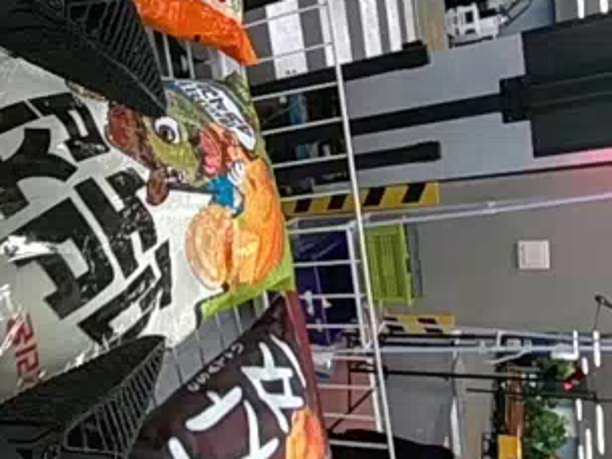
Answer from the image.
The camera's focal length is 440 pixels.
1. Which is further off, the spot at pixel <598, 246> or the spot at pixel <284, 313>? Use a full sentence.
Depth comparison of the spot at pixel <598, 246> and the spot at pixel <284, 313>: the farther is the spot at pixel <598, 246>.
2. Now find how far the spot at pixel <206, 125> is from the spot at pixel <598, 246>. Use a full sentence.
The distance separating the spot at pixel <598, 246> and the spot at pixel <206, 125> is roughly 1.91m.
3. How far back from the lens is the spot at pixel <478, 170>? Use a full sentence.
The depth of the spot at pixel <478, 170> is 1.85m.
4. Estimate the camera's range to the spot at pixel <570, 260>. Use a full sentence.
The spot at pixel <570, 260> has a depth from the camera of 1.74m.
